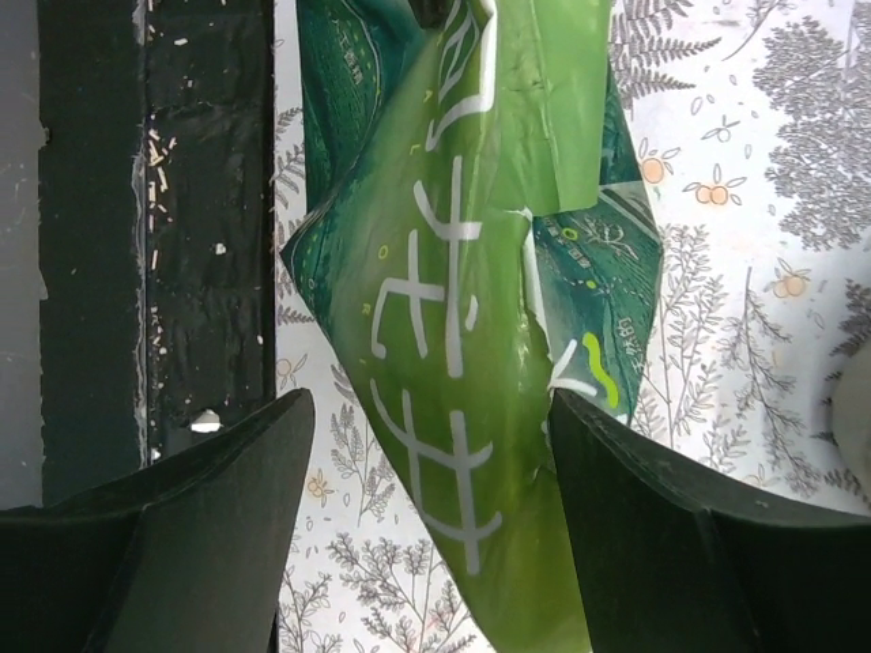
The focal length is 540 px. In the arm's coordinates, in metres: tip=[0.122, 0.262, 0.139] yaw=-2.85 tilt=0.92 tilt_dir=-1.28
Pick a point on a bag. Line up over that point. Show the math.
Bag: at (457, 132)
Going straight down, the gripper lands at: (431, 401)
Offset right in the image ≈ 0.006 m
Offset up in the image ≈ 0.058 m
Image right, in the arm's axes = (cos(yaw), sin(yaw)) = (cos(-2.85), sin(-2.85)) = (-0.958, -0.287)
Image up, in the arm's axes = (-sin(yaw), cos(yaw)) = (0.287, -0.958)
Move = offset right × image right + offset up × image up = 0.006 × (-0.958, -0.287) + 0.058 × (0.287, -0.958) = (0.011, -0.057) m
New position = tip + move = (0.122, 0.262) + (0.011, -0.057) = (0.133, 0.205) m
Length of the move = √(0.011² + (-0.057)²) = 0.058 m
Lined up before the move (within 0.02 m)? 0.058 ≥ 0.02, so no
